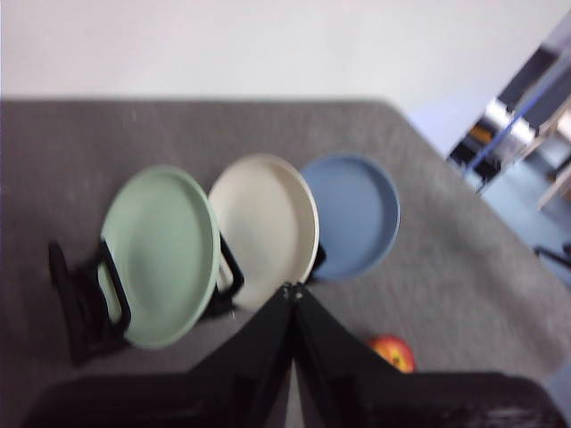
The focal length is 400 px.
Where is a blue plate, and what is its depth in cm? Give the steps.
Position in the image: (352, 214)
Edge pixels: (346, 155), (360, 273)
Apparent size = sqrt((360 - 346)**2 + (273 - 155)**2) = 119 px
Real size ~ 18.1 cm
Depth = focal length * real size / apparent size = 400 * 18.1 / 119 = 60.8 cm
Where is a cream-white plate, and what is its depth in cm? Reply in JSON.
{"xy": [266, 228], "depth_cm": 53.8}
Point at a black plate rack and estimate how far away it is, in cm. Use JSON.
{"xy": [80, 300], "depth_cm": 47.6}
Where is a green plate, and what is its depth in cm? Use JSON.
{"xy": [161, 253], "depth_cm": 46.5}
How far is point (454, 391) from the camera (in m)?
0.054
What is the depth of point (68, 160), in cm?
61.4
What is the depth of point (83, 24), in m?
0.610
